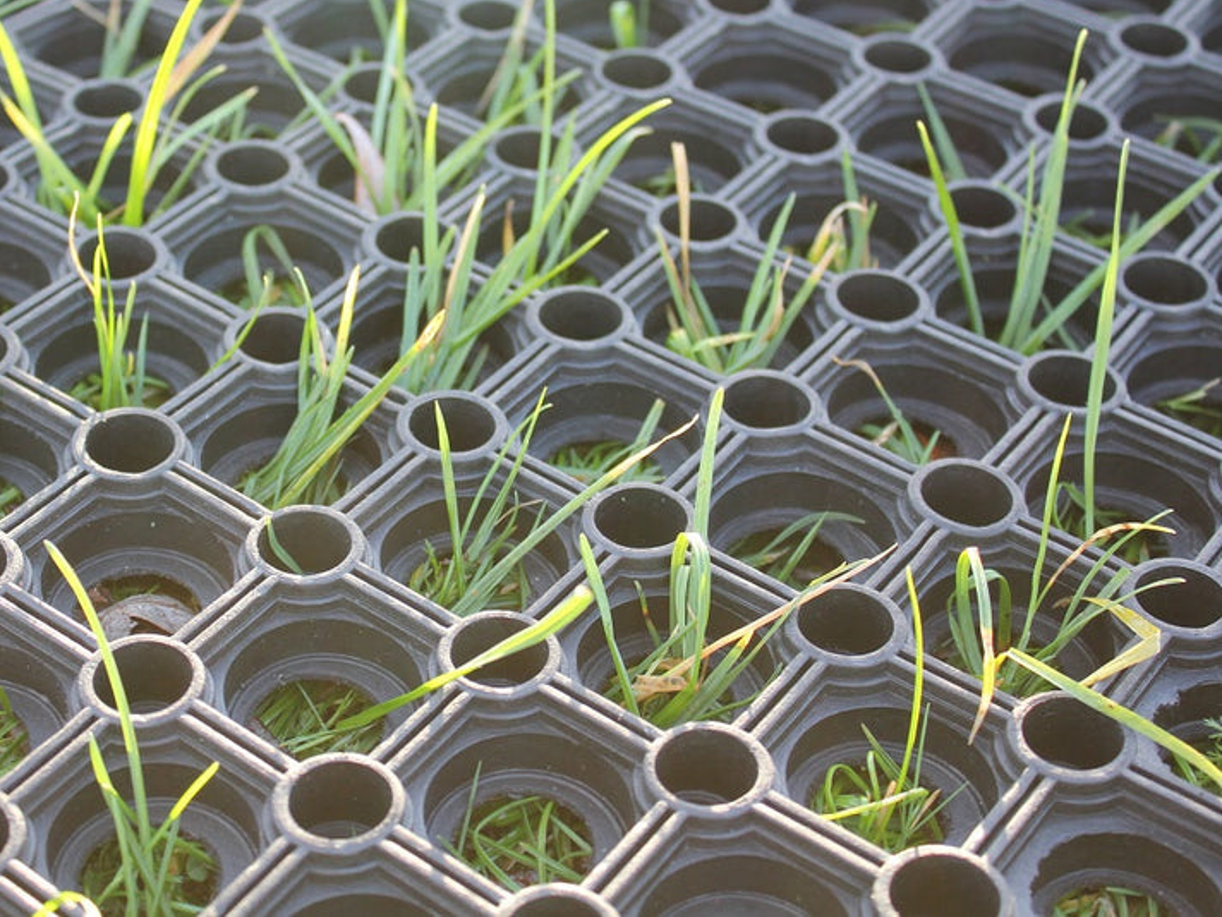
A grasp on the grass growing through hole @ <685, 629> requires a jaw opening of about 3.5 centimeters.
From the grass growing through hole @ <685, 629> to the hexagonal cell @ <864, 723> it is 3.9 centimeters.
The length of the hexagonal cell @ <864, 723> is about 4.9 centimeters.
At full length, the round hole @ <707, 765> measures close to 2.2 centimeters.
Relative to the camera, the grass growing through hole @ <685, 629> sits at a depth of 53.9 centimeters.
